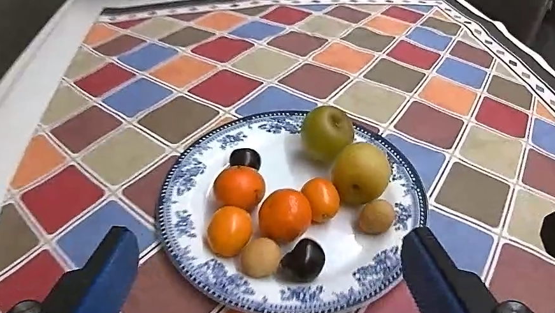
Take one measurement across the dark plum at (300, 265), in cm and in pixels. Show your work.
Real size ≈ 3.1 cm
Opposite edges: (287, 278), (320, 246)
Size in pixels = √((320 - 287)² + (278 - 246)²) = 46 px
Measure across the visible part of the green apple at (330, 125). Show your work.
Real size ≈ 4.8 cm
Opposite edges: (305, 151), (344, 112)
Size in pixels = √((344 - 305)² + (151 - 112)²) = 55 px
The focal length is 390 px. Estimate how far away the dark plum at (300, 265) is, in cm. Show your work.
Depth = focal length × real size / size in pixels = 390 × 3.1 / 46 = 26.3 cm
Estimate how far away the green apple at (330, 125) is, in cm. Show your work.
Depth = focal length × real size / size in pixels = 390 × 4.8 / 55 = 34.0 cm
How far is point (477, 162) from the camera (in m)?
0.353
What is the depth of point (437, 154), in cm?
36.4
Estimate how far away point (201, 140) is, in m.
0.365
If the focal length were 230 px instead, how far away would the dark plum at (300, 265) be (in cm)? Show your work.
Depth = focal length × real size / size in pixels = 230 × 3.1 / 46 = 15.5 cm
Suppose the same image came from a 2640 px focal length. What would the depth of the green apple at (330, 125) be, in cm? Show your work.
Depth = focal length × real size / size in pixels = 2640 × 4.8 / 55 = 230.4 cm
